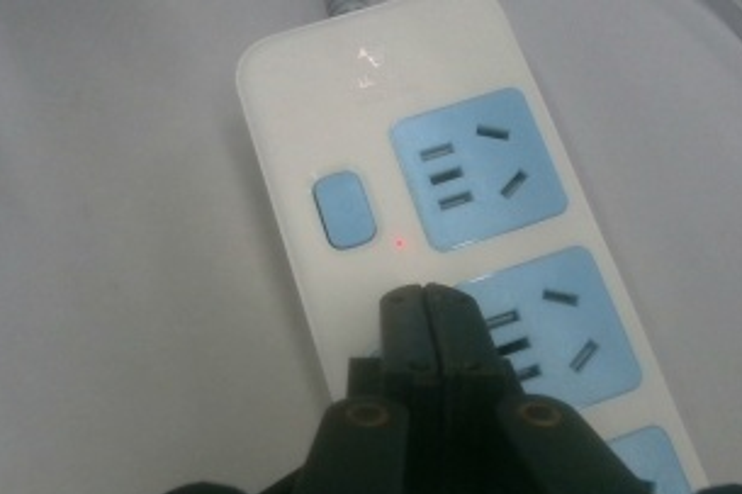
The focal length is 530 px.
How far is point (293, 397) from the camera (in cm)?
14.2
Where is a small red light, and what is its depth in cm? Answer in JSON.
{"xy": [397, 242], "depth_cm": 12.0}
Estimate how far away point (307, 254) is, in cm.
12.1
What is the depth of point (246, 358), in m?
0.144
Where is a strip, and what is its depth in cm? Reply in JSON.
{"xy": [349, 147], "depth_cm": 12.5}
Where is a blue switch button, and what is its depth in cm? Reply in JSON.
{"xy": [344, 212], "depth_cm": 12.2}
